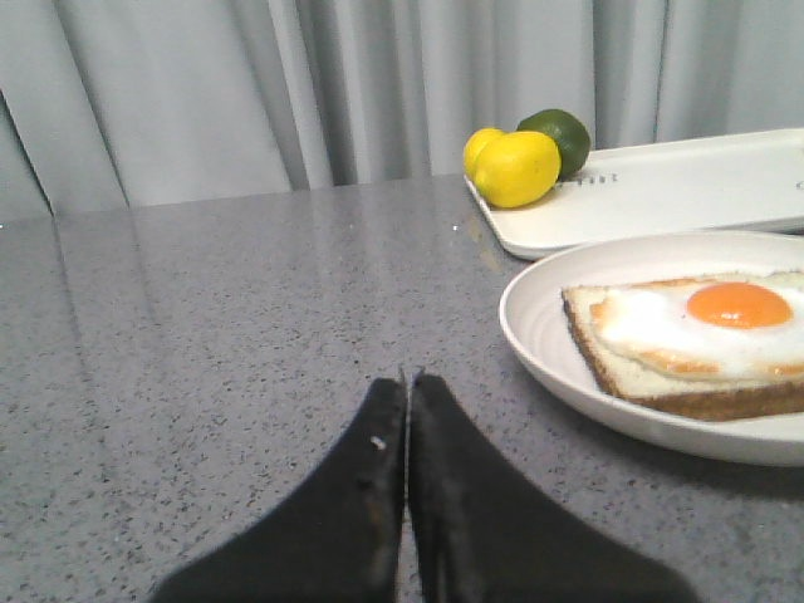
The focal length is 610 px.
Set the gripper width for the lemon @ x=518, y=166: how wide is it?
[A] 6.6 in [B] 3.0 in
[B] 3.0 in
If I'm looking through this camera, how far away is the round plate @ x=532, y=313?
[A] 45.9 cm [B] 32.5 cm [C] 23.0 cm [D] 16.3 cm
[B] 32.5 cm
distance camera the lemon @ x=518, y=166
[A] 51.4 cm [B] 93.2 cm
[A] 51.4 cm
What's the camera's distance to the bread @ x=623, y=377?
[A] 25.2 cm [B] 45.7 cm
[A] 25.2 cm
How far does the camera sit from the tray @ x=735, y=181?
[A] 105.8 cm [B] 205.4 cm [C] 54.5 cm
[C] 54.5 cm
